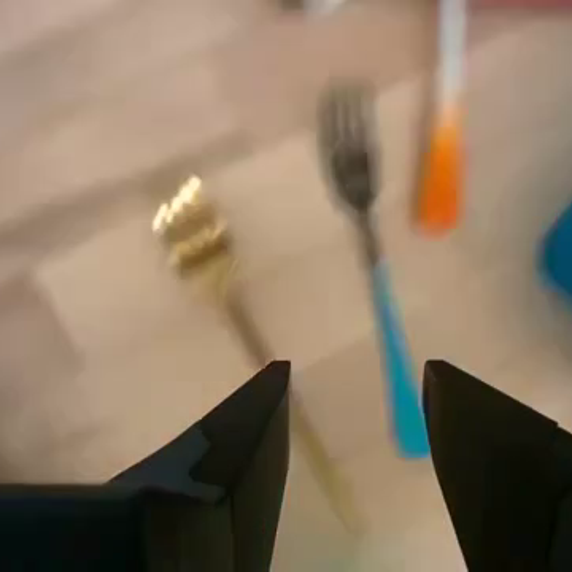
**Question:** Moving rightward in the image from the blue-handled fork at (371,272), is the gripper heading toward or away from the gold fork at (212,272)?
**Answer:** away from

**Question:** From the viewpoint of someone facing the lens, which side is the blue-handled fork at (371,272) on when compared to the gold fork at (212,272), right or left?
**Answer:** left

